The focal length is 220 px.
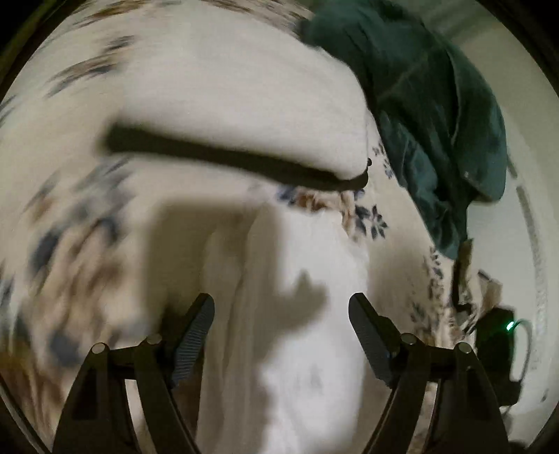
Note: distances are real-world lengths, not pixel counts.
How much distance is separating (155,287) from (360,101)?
0.32 m

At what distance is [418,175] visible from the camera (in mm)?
388

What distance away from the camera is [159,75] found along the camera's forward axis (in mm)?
125

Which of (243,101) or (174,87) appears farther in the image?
(243,101)

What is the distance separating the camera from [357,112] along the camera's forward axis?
22.6cm

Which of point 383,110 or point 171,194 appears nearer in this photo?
point 171,194

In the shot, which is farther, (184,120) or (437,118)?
(437,118)

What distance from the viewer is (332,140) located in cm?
21.7

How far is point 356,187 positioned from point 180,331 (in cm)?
30.8

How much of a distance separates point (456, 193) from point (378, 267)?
14.93 inches

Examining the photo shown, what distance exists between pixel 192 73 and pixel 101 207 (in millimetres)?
146

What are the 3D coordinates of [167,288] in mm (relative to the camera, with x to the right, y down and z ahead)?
(-99, 48, 166)

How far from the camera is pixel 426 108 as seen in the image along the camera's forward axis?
34.9 cm

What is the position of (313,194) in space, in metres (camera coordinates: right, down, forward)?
(0.044, -0.053, 0.280)

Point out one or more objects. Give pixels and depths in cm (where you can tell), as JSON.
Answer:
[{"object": "floral garment", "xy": [287, 349]}, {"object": "dark band", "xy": [237, 161]}, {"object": "small green light", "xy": [510, 326]}, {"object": "crumpled green garment", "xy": [437, 105], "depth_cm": 35.9}]

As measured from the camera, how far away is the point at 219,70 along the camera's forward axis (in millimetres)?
146

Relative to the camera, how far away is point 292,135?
7.82 inches

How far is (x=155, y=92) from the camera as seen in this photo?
0.13m
